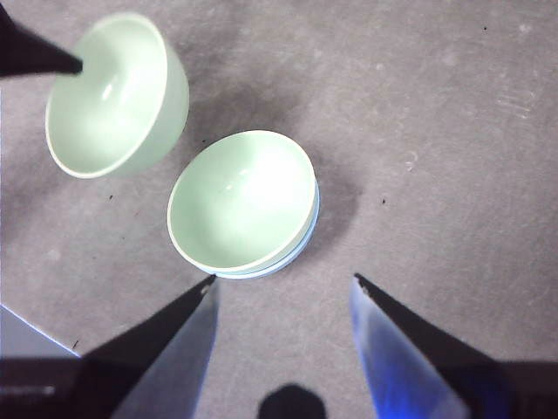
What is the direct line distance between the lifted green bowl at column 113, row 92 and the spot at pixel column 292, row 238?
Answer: 228 mm
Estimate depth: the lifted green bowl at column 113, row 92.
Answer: 382 mm
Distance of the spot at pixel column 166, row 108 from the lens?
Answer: 310 mm
